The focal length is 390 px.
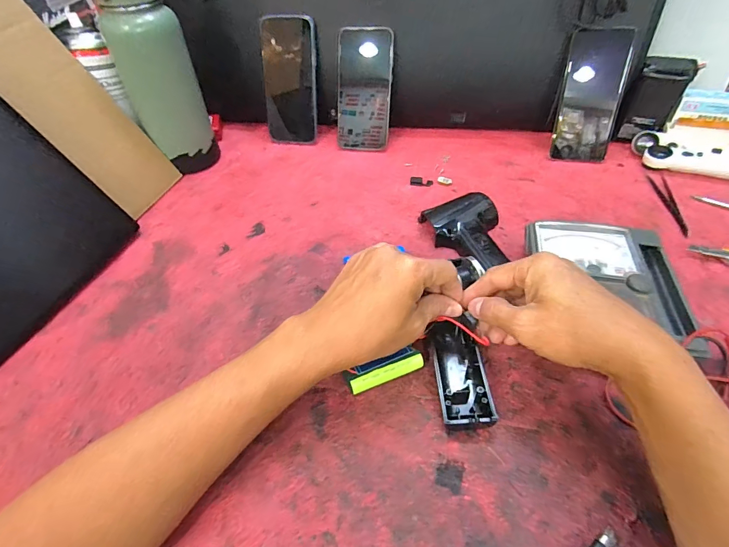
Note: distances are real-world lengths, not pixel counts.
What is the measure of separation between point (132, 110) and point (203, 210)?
171 millimetres

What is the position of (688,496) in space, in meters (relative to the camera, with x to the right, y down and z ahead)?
(0.175, 0.120, 0.208)

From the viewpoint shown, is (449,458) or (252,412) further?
(449,458)

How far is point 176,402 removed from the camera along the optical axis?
0.811ft

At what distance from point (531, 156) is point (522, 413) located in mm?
388

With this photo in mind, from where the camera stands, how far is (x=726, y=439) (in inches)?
7.89

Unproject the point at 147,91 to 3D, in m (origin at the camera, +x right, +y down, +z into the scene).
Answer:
(-0.273, -0.229, 0.487)

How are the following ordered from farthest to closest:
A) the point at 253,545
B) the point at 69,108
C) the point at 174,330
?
the point at 69,108 > the point at 174,330 > the point at 253,545

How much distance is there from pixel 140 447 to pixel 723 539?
31.9 centimetres

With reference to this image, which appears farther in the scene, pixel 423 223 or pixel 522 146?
pixel 522 146

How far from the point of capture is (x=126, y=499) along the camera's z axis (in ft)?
0.74

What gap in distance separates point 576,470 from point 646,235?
0.813ft

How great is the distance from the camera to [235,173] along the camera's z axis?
0.56 m

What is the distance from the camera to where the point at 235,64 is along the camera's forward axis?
0.61 metres

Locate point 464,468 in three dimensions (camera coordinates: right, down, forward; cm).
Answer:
(7.2, 14.1, 28.0)

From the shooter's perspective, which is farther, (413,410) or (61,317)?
(61,317)

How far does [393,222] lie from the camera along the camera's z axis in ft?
1.54

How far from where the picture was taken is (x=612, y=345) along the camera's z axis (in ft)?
0.75

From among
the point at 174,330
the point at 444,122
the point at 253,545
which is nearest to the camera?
the point at 253,545

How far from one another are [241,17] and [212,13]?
0.04 meters

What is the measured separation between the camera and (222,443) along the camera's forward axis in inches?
9.62

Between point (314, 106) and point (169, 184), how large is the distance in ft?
0.79

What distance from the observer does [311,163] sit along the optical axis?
1.871ft
